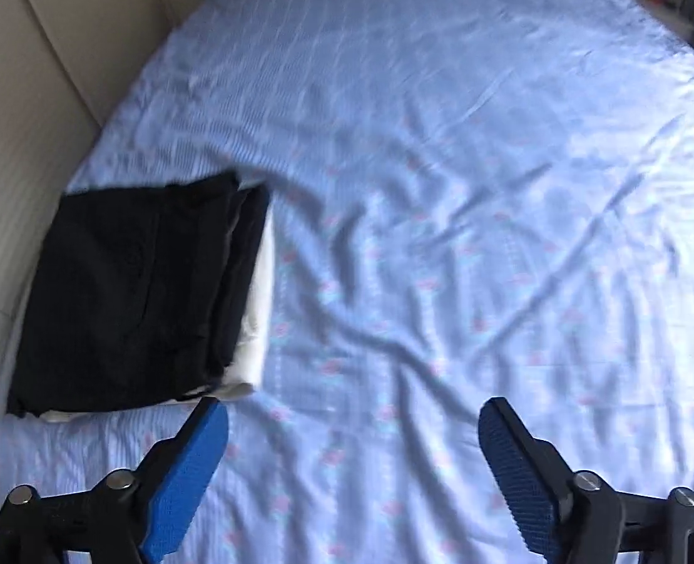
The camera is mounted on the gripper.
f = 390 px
Q: what is distance of the spot @ (140, 301) to the camera
A: approx. 12.6 inches
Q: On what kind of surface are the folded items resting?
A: A wrinkled blue patterned sheet
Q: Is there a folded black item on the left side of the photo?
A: Yes, a folded black item is on the left side.
Q: Work out how far the spot @ (140, 301) is from the spot @ (257, 326).
A: approx. 4.5 inches
Q: camera to the surface at (112, 417) distance pls
A: approx. 13.8 inches
Q: Given the surface at (225, 49) and the spot @ (257, 326), return the one farther from the camera.
A: the surface at (225, 49)
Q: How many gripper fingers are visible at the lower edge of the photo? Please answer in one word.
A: Two
